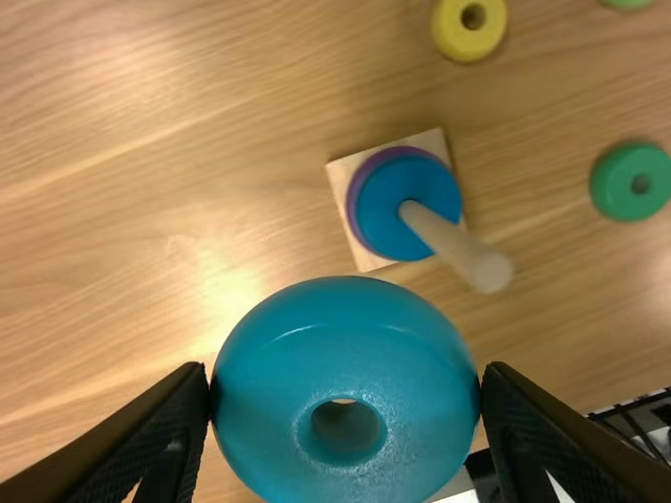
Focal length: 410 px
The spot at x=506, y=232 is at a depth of 12.5in.
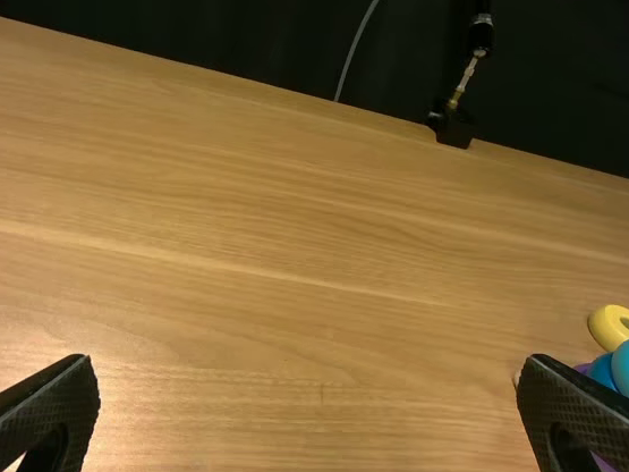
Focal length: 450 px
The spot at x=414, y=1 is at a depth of 23.5in.
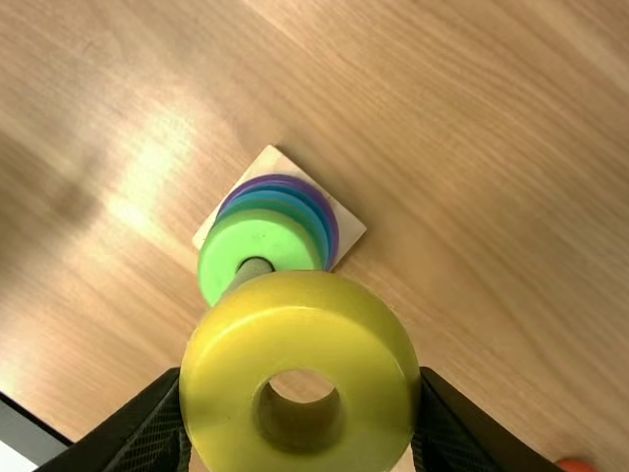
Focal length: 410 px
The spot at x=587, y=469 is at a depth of 12.1in.
